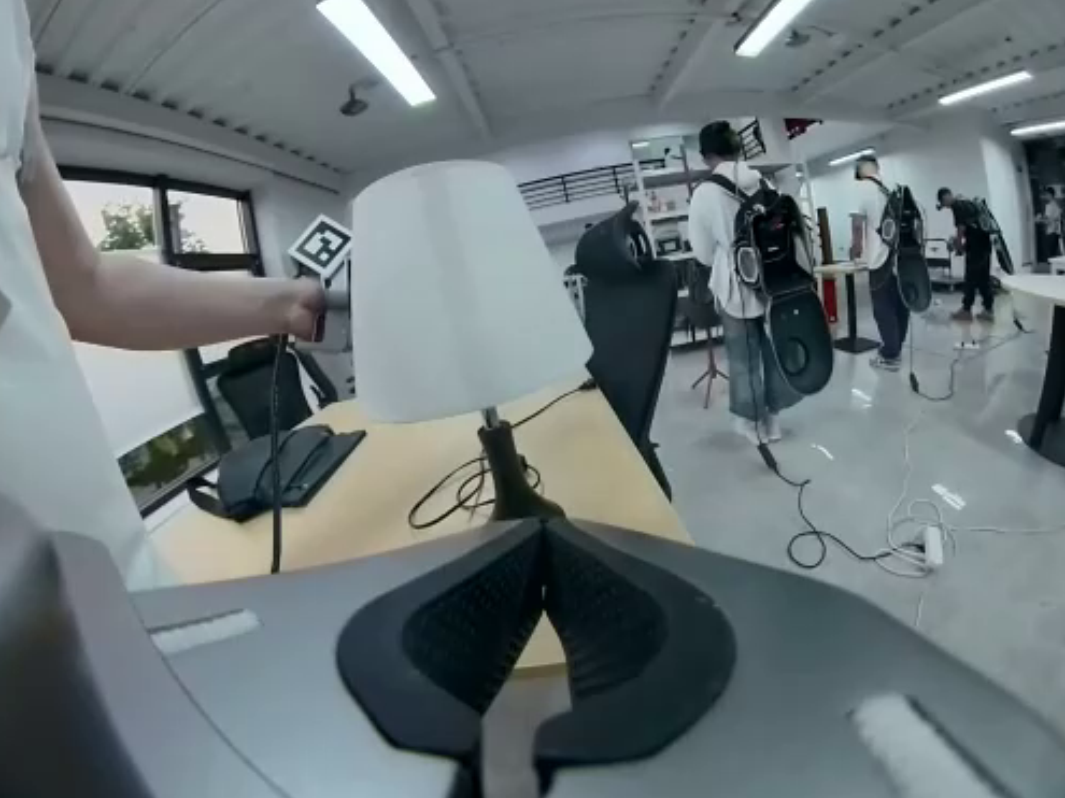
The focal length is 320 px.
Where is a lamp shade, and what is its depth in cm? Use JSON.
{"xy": [465, 319], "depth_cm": 19.5}
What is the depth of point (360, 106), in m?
1.669
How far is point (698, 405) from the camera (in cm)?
211.8
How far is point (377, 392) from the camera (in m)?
0.203
